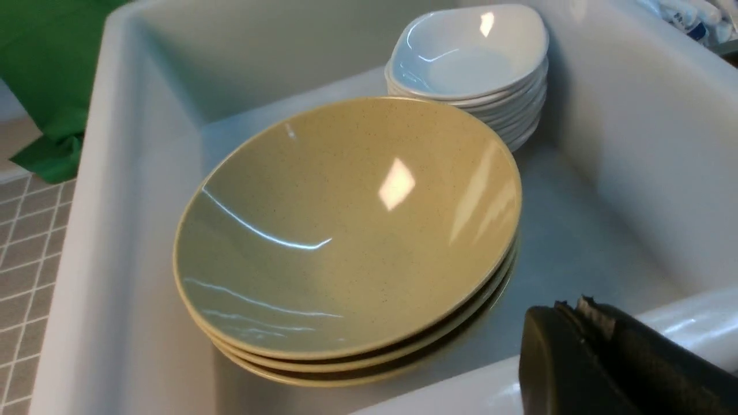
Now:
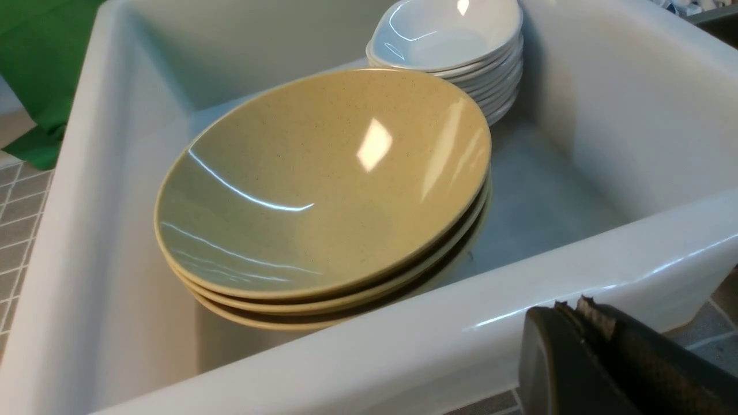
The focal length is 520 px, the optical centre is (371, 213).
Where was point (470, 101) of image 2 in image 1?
[500, 142]
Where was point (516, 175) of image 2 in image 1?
[539, 203]
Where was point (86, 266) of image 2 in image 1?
[105, 323]
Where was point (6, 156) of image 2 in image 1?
[13, 167]
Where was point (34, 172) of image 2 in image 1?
[43, 185]
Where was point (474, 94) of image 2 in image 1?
[496, 123]
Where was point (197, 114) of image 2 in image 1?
[208, 127]
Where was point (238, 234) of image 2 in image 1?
[257, 271]
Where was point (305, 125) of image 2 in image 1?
[323, 154]
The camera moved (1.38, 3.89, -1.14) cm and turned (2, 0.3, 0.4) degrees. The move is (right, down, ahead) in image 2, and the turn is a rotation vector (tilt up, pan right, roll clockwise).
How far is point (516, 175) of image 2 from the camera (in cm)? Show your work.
Same point in image 1: (539, 203)
Lens distortion: small
Without the rotation = (539, 203) rotated by (-2, -0.3, -0.4) degrees = (536, 220)
Disparity in y = 220 - 175 = 45 px
Pixels from centre = 220 - 213 = 7 px
Depth = (focal length * move down - pixels from centre * move ahead) / disparity = (520 * 3.89 - 7 * (-1.14)) / 45 = (2022.8 - (-7.98)) / 45 = 2030.78 / 45 = 45.1 cm
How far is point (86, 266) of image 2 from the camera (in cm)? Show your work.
Same point in image 1: (105, 323)
Lens distortion: small
Without the rotation = (105, 323) rotated by (-2, -0.3, -0.4) degrees = (100, 344)
Disparity in y = 344 - 266 = 78 px
Pixels from centre = 344 - 213 = 131 px
Depth = (focal length * move down - pixels from centre * move ahead) / disparity = (520 * 3.89 - 131 * (-1.14)) / 78 = (2022.8 - (-149.34)) / 78 = 2172.14 / 78 = 27.8 cm
